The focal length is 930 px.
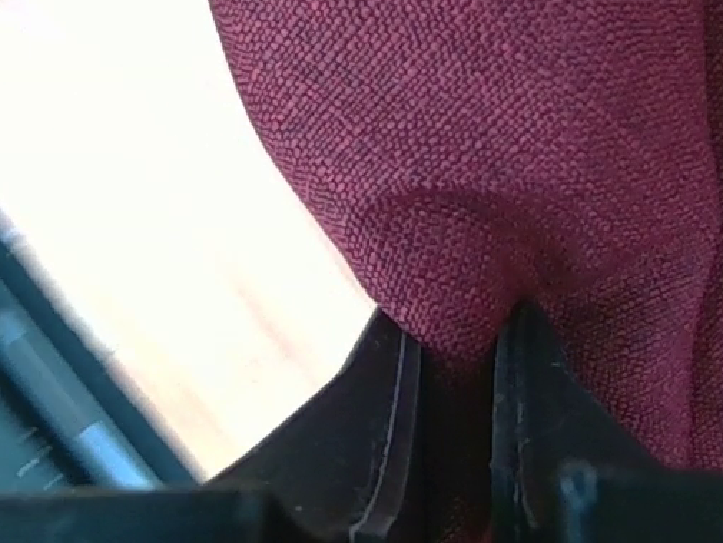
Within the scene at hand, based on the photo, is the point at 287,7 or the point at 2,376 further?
the point at 2,376

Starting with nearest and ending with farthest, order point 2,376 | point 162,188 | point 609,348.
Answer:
point 609,348 → point 162,188 → point 2,376

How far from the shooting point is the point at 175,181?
0.19 m

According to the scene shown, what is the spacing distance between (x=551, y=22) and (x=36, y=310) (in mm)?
164

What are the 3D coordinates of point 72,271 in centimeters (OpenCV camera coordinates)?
(-6.3, 0.0, 21.3)

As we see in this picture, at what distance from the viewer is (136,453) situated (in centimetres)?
23.1

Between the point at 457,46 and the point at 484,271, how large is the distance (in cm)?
2.9

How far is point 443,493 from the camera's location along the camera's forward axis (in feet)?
0.39

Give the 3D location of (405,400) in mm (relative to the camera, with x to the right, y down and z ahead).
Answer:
(5, 14, 101)

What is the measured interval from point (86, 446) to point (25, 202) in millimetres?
64

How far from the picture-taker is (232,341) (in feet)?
0.65

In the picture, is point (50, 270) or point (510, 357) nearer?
point (510, 357)

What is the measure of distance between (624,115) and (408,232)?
31 millimetres

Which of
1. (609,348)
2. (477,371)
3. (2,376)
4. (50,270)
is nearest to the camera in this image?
(477,371)

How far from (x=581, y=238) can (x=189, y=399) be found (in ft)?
0.38

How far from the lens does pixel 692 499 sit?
0.108 ft

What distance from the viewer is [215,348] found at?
0.20 m

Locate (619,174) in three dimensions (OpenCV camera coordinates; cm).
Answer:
(3.3, -1.3, 11.6)

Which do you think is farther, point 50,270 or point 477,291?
point 50,270

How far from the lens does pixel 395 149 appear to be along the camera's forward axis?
0.11m

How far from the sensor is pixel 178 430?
0.706 feet

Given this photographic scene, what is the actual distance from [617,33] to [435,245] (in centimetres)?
3.4

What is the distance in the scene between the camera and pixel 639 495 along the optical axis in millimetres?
33
